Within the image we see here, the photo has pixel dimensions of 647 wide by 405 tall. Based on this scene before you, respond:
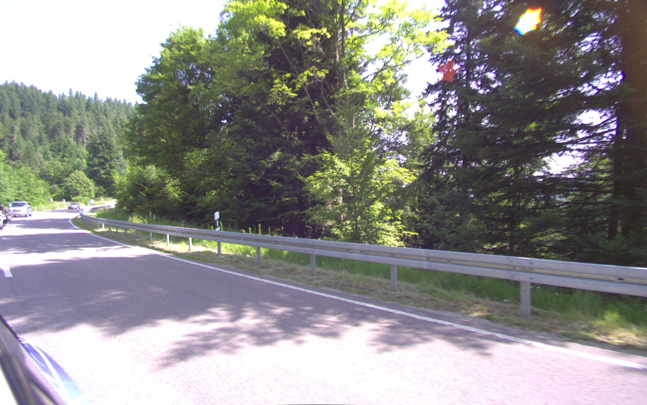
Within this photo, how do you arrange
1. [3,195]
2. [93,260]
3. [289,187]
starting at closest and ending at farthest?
[93,260], [289,187], [3,195]

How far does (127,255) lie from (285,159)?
7.64 metres

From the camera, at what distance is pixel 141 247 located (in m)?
13.0

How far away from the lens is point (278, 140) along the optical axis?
15.3 meters

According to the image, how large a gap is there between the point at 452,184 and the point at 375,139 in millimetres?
18239

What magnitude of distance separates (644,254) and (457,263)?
21.2 meters

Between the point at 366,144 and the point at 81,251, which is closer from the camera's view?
the point at 366,144

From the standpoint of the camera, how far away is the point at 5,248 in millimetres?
12656

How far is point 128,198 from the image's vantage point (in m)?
47.3

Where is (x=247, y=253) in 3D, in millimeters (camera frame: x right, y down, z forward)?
(-2457, 1757, 11669)

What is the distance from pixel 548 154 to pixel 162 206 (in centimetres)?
3886

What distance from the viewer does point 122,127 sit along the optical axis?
30654 millimetres

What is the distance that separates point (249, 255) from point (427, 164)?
77.5ft

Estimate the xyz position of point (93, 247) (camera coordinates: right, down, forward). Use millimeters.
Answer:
(-8701, 1726, 13016)

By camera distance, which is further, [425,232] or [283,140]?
[425,232]

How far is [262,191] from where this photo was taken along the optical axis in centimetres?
1905

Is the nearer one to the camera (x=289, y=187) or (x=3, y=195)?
(x=289, y=187)

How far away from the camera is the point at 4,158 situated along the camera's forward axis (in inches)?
2178

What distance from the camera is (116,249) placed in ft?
40.0

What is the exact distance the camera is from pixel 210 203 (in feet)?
72.4

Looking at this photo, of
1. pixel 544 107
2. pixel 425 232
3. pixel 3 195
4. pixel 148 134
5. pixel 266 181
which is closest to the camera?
pixel 544 107

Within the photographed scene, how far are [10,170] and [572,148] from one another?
82761 millimetres

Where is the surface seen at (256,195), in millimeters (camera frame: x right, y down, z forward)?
(-3116, -278, 17016)
